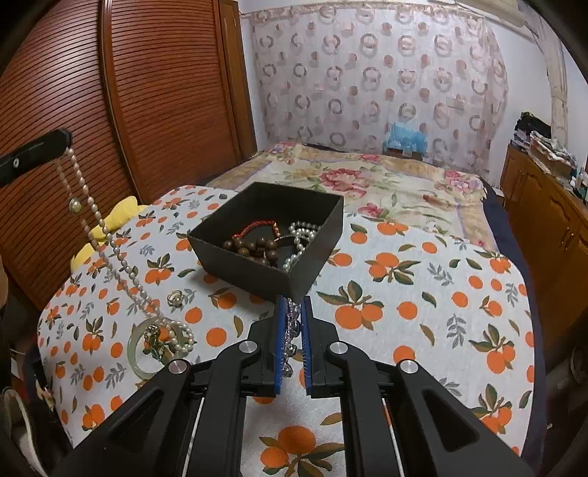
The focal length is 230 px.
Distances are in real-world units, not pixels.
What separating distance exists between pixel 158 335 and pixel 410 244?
311 mm

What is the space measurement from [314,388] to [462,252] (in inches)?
10.75

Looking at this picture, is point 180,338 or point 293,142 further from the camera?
point 293,142

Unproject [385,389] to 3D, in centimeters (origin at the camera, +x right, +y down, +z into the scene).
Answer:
(3.3, 5.1, 6.4)

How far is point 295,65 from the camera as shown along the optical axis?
5.175 ft

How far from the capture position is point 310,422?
0.131 meters

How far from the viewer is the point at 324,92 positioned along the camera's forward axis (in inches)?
65.76

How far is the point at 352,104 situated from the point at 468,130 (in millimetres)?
1054

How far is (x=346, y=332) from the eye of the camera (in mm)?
187

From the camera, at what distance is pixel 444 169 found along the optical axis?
3.526 ft

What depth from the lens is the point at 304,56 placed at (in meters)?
1.483

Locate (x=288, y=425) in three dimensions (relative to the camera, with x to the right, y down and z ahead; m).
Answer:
(-0.003, 0.134, 0.131)

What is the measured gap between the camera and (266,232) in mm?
304

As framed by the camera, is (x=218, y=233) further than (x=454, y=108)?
No

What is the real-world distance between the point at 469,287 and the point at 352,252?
0.149m

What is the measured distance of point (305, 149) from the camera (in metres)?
1.356

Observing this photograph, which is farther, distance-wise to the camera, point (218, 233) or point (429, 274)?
point (218, 233)
